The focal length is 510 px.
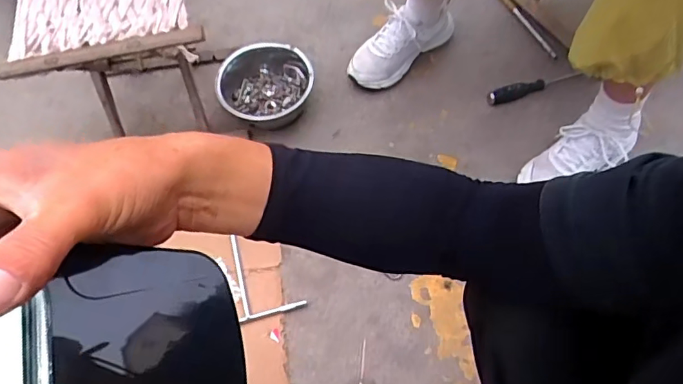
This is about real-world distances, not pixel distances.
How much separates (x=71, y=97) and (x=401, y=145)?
65.5 cm

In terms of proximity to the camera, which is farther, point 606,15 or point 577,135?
point 577,135

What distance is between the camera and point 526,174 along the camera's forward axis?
91.4 centimetres

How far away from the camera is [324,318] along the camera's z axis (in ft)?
2.737

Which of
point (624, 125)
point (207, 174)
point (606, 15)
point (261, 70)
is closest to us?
point (207, 174)

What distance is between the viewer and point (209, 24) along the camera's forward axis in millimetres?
1116

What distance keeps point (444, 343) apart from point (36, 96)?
3.069 ft

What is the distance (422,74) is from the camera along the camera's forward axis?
1.048m

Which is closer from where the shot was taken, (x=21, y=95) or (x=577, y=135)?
(x=577, y=135)

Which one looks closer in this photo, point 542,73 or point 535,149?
point 535,149

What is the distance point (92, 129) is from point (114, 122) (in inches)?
5.25

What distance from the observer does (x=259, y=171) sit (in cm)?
31.1

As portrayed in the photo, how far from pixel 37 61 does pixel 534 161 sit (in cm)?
80.3

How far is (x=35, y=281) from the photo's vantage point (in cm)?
19.6

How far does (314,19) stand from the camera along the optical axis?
1.107 meters

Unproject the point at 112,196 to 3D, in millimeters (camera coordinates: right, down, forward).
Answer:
(-103, 2, 232)

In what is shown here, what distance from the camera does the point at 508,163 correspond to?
0.936m

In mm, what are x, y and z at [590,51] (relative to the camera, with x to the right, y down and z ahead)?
(334, -189, 690)

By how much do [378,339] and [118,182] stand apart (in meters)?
0.637

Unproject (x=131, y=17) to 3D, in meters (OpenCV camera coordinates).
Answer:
(-0.326, -0.271, 0.797)

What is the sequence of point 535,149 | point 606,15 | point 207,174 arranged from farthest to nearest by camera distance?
point 535,149 > point 606,15 > point 207,174

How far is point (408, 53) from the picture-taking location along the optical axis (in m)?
1.002

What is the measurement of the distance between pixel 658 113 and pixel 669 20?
1.410 ft
